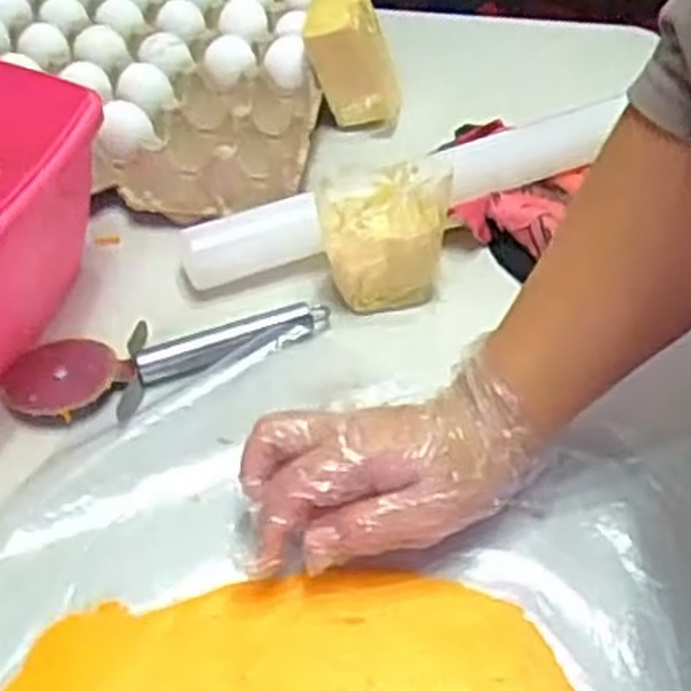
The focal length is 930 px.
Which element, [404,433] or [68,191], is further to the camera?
[68,191]

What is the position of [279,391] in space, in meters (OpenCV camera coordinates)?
(-0.036, 0.025, 0.510)

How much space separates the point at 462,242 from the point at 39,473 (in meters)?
0.292

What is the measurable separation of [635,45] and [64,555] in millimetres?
620

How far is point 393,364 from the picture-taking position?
54.4cm

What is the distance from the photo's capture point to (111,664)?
41.1 centimetres

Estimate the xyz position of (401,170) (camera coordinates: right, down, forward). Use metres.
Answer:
(0.033, -0.104, 0.545)

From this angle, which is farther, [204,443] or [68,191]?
[68,191]

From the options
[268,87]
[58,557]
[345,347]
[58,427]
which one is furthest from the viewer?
[268,87]

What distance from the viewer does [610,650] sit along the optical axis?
41.9 cm

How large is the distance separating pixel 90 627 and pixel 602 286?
27.3cm

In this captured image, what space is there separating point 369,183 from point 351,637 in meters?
0.263

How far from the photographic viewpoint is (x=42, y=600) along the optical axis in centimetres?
43.1

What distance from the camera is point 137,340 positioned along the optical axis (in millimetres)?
530

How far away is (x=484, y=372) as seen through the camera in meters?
0.455

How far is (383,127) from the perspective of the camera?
0.694 metres

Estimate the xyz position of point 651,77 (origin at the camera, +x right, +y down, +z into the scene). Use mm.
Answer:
(133, -116, 399)

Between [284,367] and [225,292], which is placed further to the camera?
[225,292]

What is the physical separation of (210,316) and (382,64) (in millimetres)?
254

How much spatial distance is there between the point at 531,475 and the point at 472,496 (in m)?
0.038

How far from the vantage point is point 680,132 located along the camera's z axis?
0.386 meters

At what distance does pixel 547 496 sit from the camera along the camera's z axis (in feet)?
1.549

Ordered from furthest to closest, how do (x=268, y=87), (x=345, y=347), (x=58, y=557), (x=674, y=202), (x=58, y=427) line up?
(x=268, y=87) → (x=345, y=347) → (x=58, y=427) → (x=58, y=557) → (x=674, y=202)
